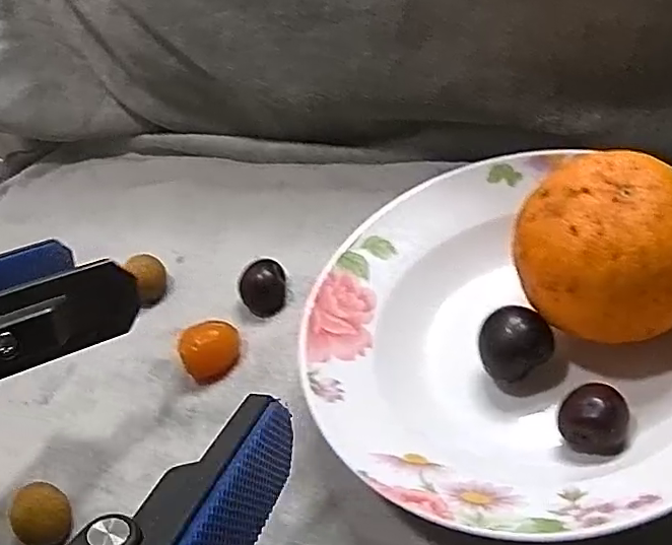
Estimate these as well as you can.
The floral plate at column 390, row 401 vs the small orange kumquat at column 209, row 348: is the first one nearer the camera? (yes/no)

yes

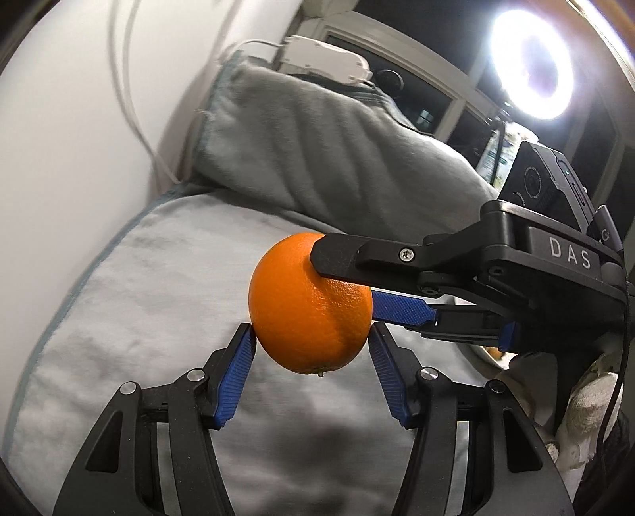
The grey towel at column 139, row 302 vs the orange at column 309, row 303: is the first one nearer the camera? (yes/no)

no

